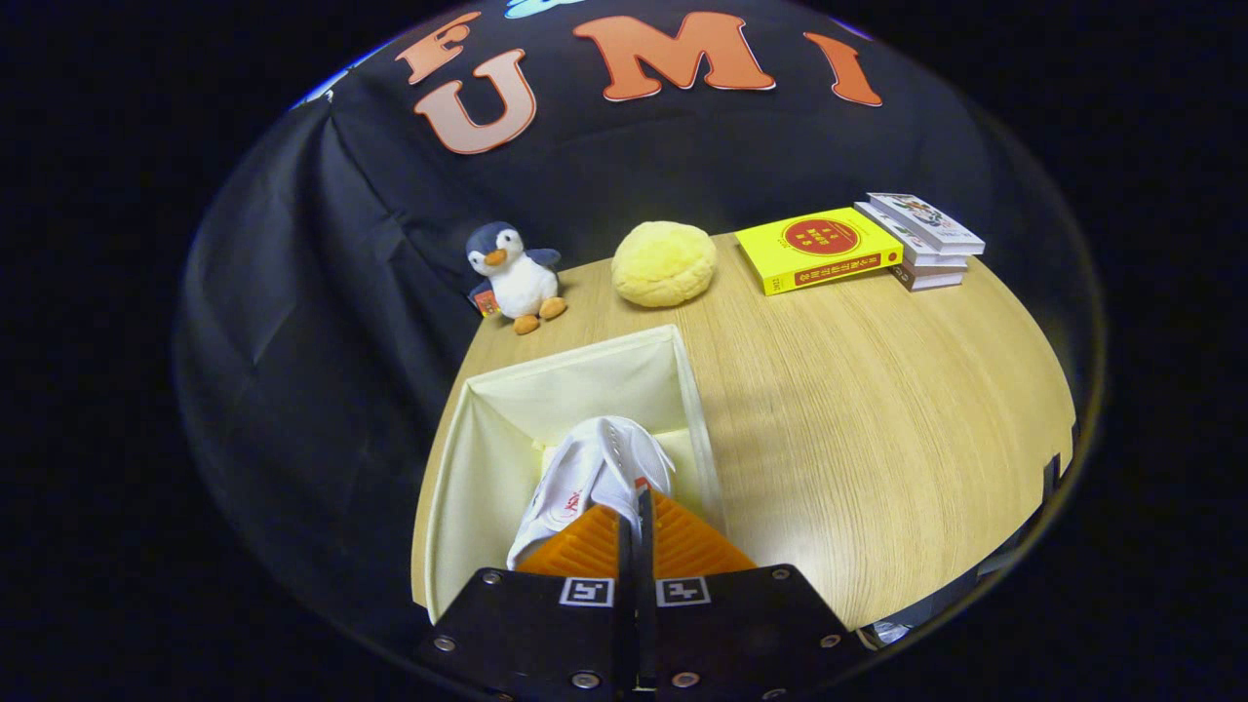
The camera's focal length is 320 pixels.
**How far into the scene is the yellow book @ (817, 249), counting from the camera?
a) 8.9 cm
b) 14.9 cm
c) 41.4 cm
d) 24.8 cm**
c

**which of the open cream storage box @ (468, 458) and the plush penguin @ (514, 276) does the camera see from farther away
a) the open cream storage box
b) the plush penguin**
b

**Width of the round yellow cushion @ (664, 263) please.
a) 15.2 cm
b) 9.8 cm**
a

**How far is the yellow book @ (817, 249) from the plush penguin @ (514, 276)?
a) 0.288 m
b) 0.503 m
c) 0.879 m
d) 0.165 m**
b

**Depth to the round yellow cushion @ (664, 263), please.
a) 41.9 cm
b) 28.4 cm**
a

